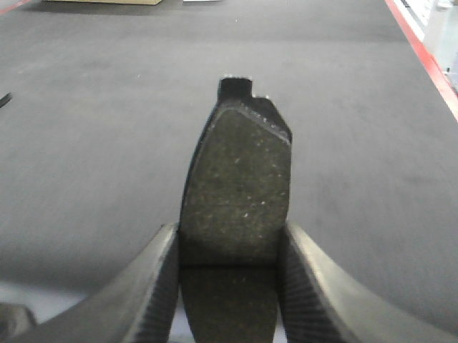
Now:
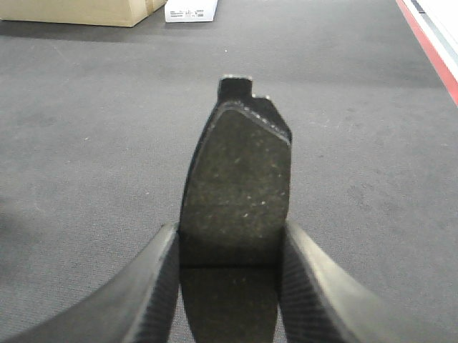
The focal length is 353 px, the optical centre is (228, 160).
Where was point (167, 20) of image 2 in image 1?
[184, 0]
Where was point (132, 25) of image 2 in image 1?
[155, 3]
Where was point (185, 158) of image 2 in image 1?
[213, 85]
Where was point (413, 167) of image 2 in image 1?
[378, 87]
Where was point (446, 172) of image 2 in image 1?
[401, 89]
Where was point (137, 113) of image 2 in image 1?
[172, 60]
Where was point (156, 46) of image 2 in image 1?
[178, 17]
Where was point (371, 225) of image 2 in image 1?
[345, 116]
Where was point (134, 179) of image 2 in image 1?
[178, 97]
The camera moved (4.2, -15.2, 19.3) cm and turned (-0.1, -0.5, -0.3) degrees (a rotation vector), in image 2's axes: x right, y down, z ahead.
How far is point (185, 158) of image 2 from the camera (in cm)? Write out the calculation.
Match in image 1: (213, 85)
Lens distortion: small
Corrected for the turn = (213, 85) rotated by (0.1, 0.5, 0.3) degrees = (216, 84)
Disparity in y = 84 - 158 = -74 px
Pixels from centre = 84 - 160 = -76 px
Depth = (focal length × move down - pixels from centre × move ahead) / disparity = (353 × (-15.2) - (-76) × 19.3) / (-74) = (-5365.6 - (-1466.8)) / (-74) = -3898.8 / (-74) = 52.7 cm
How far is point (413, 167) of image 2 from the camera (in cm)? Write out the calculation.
Match in image 1: (378, 87)
Lens distortion: small
Corrected for the turn = (378, 87) rotated by (0.1, 0.5, 0.3) degrees = (382, 87)
Disparity in y = 87 - 167 = -80 px
Pixels from centre = 87 - 160 = -73 px
Depth = (focal length × move down - pixels from centre × move ahead) / disparity = (353 × (-15.2) - (-73) × 19.3) / (-80) = (-5365.6 - (-1408.9)) / (-80) = -3956.7 / (-80) = 49.5 cm
